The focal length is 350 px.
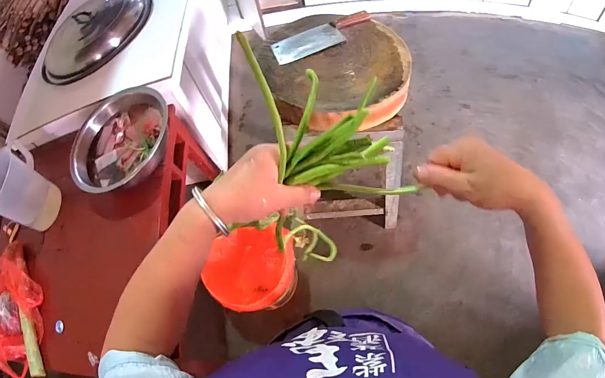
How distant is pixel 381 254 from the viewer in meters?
1.37

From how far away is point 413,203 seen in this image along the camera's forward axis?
1.40 m

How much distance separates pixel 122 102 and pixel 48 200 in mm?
392

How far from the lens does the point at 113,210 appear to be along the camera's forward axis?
0.89 m

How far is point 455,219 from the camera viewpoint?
1456 mm

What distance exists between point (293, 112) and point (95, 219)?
25.23 inches

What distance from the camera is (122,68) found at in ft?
3.09

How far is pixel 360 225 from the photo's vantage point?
1.46 metres

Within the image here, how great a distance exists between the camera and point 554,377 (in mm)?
218

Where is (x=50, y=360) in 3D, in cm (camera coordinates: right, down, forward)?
(-82.0, 51.1, 78.4)

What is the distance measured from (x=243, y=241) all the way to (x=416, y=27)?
171.0 centimetres

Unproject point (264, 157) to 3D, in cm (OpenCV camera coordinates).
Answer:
(-3.7, -3.1, 33.8)

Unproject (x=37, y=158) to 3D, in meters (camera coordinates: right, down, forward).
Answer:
(-1.032, -0.156, 1.055)

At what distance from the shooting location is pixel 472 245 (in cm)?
143.7

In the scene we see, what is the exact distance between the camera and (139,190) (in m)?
0.91

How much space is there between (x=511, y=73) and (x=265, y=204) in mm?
2080
